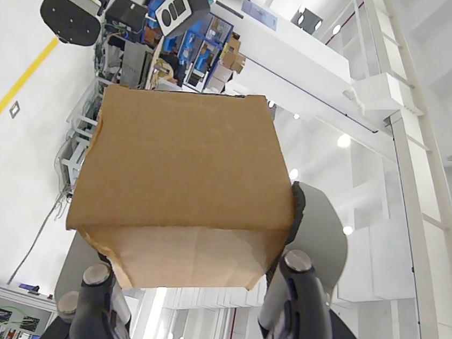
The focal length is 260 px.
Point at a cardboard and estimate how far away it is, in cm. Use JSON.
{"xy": [183, 195], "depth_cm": 9.4}
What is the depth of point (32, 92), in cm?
228.7
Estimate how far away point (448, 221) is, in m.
2.92
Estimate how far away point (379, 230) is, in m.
3.48
